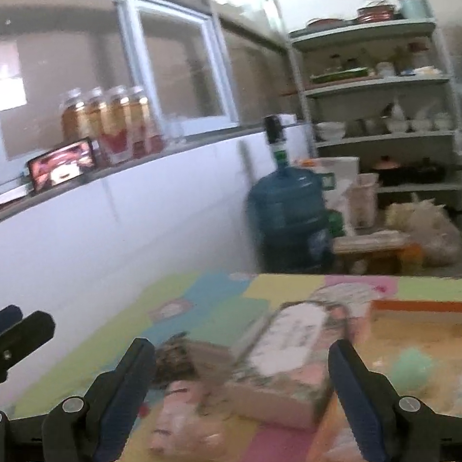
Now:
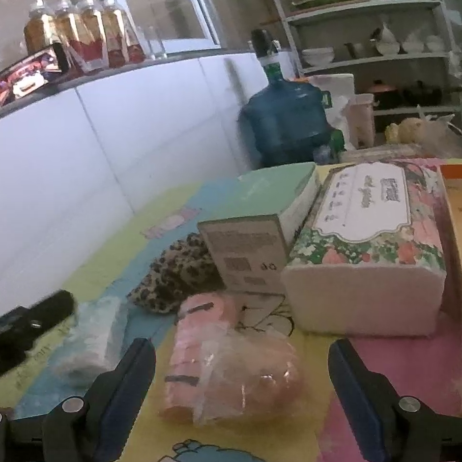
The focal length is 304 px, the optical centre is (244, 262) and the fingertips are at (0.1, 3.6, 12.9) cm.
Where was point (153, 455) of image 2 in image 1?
out of view
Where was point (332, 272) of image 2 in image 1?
[248, 391]
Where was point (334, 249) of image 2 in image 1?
[252, 378]
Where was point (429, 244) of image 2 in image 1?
[308, 383]
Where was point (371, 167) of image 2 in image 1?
[305, 310]
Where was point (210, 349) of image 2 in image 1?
[179, 419]
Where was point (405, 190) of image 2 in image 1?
[316, 337]
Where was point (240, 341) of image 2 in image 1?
[195, 418]
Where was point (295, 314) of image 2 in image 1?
[233, 406]
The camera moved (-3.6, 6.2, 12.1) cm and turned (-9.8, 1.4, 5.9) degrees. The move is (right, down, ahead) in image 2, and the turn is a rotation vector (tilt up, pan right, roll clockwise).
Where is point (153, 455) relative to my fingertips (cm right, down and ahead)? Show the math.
Match in image 1: out of view, so can't triangulate
Depth ≈ 14.2 cm
Right of the camera ≈ -5.2 cm
Down from the camera ≈ 11.0 cm
From the fingertips = (right, down, depth) − fingertips = (-5.2, 11.0, 14.2) − (0.1, 3.6, 12.9) = (-5.3, 7.4, 1.3) cm
If I closed now, would that point be between the fingertips? no
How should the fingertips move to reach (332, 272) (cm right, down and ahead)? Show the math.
Match in image 1: (248, 391)
Lens distortion: small
With the camera's turn undone = (248, 391) rotated by (9.8, -1.4, -5.9) degrees = (250, 333)
Parallax in x = 250 − 332 = -82 px
Pixels from centre = 250 − 244 = 6 px
Depth = (focal length × move right − pixels from centre × move ahead) ÷ parallax = (304 × (-3.6) − 6 × 12.1) ÷ (-82) = (-1094.4 − 72.6) ÷ (-82) = -1167 ÷ (-82) = 14.2 cm
Right of the camera = (x − centre x) × depth ÷ focal length = (332 − 244) × 14.2 ÷ 304 = 4.1 cm
Down from the camera = (y − centre y) × depth ÷ focal length = (272 − 262) × 14.2 ÷ 304 = 0.5 cm
From the fingertips = (right, down, depth) − fingertips = (4.1, 0.5, 14.2) − (0.1, 3.6, 12.9) = (4.0, -3.1, 1.3) cm
If I closed now, would that point be between the fingertips? no
